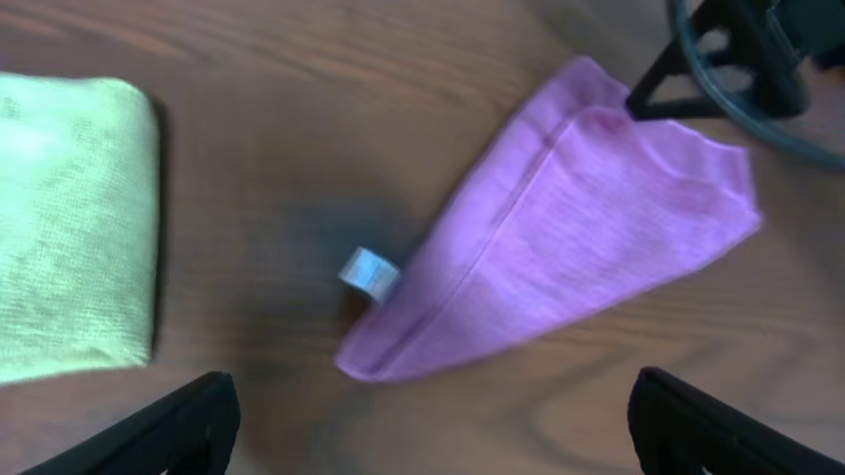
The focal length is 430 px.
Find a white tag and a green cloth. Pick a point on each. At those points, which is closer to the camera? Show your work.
White tag: pixel (371, 275), depth ≈ 21.5 cm
Green cloth: pixel (77, 123), depth ≈ 17.7 cm
Depths: 17.7 < 21.5
Answer: green cloth
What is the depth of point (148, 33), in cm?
24.6
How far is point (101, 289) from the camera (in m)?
0.17
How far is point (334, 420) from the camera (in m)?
0.21
